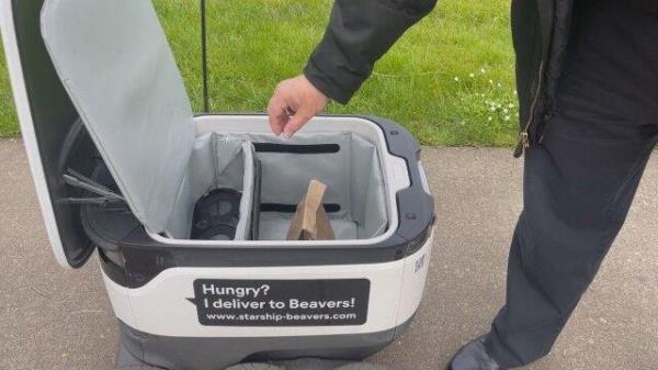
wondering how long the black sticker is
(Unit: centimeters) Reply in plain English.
The maximum extent of the black sticker is roughly 32 centimeters.

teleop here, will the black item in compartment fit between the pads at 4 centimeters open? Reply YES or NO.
NO

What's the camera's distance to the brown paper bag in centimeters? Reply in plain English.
The brown paper bag sits 198 centimeters from the camera.

